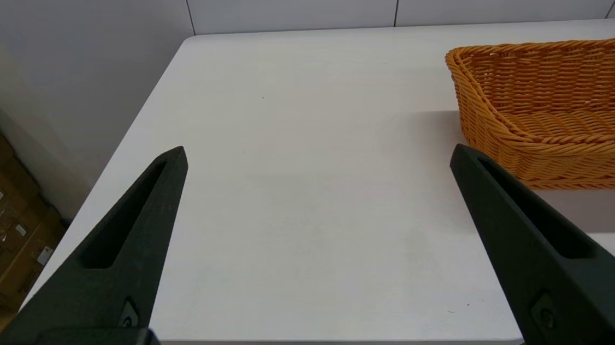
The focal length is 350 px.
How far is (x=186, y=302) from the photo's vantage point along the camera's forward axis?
0.289 meters

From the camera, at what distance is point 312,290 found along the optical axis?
29.7cm

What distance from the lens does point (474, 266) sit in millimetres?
313

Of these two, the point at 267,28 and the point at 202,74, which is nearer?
the point at 202,74

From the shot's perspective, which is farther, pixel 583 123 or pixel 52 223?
pixel 52 223

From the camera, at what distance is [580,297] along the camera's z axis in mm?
68

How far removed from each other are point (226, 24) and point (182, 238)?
1.621ft

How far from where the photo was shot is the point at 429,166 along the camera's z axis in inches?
16.02

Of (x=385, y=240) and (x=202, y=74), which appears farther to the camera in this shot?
(x=202, y=74)

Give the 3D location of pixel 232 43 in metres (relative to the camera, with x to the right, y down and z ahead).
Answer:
(-0.141, -0.242, 0.654)

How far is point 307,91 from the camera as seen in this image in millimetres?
524

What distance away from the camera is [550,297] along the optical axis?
0.076 m

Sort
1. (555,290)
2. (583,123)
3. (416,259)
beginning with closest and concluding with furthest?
(555,290) < (416,259) < (583,123)

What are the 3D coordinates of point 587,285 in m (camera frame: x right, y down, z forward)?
(0.054, 0.022, 0.069)

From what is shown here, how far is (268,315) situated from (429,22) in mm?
634

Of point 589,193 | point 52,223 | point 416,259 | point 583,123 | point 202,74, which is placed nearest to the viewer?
point 416,259

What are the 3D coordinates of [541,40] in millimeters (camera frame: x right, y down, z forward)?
(423, -240, 642)

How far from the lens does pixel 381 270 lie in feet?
1.019

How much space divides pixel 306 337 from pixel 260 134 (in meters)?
0.261

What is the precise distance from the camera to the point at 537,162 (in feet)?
1.090

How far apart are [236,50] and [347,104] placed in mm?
257

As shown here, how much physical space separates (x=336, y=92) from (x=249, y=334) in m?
0.360

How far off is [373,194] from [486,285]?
133mm
